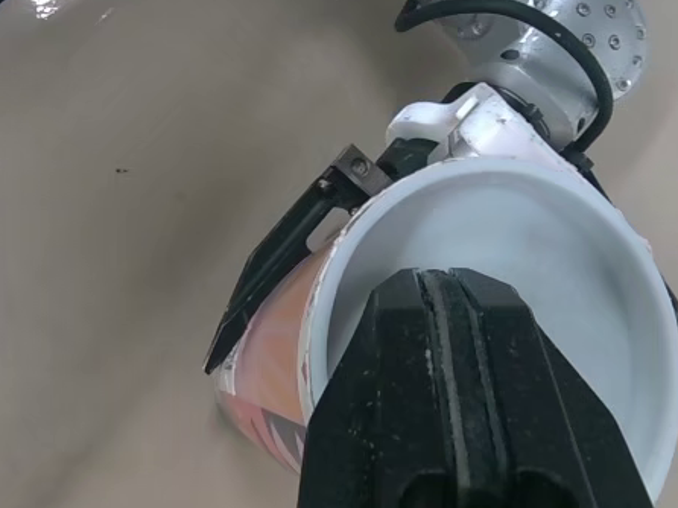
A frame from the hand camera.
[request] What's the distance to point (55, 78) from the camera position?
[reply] 217 millimetres.
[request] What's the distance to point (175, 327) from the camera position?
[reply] 210 millimetres.
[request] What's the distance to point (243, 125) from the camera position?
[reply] 232 millimetres.
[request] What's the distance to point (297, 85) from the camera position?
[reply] 242 millimetres.
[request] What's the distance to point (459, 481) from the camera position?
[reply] 56 millimetres.
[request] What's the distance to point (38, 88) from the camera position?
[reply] 215 millimetres.
